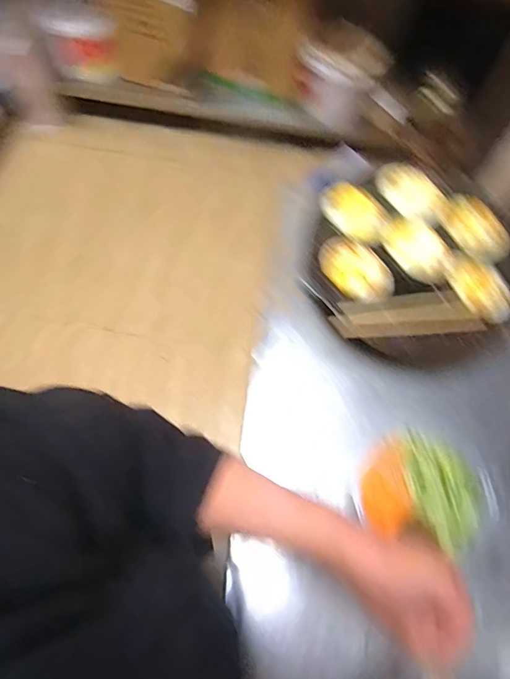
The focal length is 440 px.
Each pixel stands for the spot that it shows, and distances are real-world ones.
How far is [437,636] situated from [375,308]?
369 mm

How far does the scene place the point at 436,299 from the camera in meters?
0.58

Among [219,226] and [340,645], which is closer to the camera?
[340,645]

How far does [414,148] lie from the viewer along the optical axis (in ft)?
5.65

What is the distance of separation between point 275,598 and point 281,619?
23mm

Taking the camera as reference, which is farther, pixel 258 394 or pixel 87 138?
pixel 87 138

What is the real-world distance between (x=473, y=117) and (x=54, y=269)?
5.245 ft

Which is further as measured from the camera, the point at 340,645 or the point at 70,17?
the point at 70,17

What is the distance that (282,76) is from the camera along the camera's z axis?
1.68 meters

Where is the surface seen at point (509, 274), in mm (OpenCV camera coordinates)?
(427, -110, 740)

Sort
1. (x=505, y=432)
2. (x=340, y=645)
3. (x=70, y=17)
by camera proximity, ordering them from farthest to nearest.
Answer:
1. (x=70, y=17)
2. (x=505, y=432)
3. (x=340, y=645)

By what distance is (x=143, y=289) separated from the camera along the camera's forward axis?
159.7cm

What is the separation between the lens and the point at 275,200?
5.578 feet

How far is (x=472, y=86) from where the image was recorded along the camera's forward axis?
61.14 inches

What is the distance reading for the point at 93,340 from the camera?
1.50 m

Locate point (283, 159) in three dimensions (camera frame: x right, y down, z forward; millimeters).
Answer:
(111, -707, 1732)

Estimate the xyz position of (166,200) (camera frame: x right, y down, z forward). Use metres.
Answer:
(-0.343, -0.543, 1.715)

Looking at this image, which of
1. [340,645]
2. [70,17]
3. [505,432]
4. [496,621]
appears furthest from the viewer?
[70,17]

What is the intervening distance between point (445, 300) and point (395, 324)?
0.08 metres

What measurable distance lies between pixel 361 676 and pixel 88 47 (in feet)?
6.49

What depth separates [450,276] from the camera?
0.61m

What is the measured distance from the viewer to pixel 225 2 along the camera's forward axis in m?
1.50

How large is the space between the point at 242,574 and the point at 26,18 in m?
1.82
